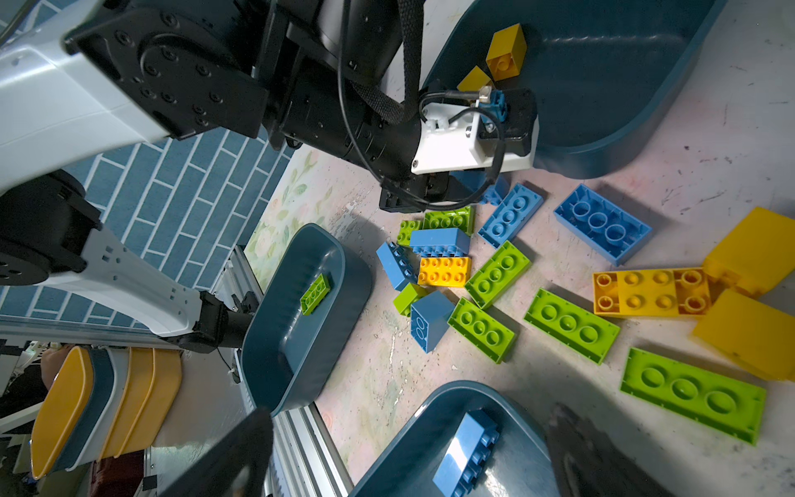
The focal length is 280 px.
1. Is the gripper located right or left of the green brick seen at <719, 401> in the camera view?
Left.
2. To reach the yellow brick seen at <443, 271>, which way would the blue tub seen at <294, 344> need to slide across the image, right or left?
Right.
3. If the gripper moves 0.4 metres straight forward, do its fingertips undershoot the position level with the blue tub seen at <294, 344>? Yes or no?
No.
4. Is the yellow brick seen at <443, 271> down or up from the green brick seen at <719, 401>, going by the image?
Up.
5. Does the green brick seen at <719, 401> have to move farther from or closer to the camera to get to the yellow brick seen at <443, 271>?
Farther.
